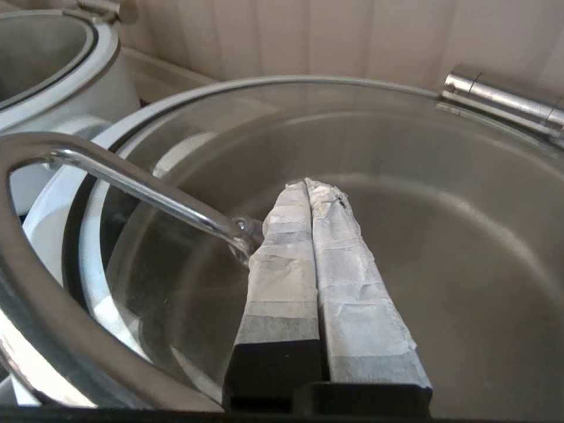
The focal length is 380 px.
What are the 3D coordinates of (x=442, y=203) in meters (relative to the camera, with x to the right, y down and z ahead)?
(0.140, -0.007, 0.335)

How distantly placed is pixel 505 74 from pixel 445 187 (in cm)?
10.6

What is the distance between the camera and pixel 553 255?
266mm

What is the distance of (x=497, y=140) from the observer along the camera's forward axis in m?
0.310

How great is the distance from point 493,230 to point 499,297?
0.196ft

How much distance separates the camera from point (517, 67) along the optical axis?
0.313 m

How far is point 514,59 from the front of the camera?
31.1cm

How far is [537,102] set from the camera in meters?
0.309

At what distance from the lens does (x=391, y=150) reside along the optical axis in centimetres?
34.7

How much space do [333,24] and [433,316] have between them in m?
0.303

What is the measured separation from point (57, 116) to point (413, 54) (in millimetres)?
361

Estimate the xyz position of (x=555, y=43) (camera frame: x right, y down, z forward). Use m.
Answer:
(0.207, -0.127, 0.287)

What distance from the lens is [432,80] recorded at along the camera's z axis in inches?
14.39

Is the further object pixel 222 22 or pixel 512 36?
pixel 222 22

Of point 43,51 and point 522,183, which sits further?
point 43,51

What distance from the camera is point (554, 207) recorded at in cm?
27.4

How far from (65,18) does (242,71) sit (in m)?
0.254

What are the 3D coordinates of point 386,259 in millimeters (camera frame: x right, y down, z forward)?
(85, 39, 310)

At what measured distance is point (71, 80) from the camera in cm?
39.5

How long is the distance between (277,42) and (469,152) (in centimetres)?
26.3

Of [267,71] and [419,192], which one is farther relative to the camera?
[267,71]
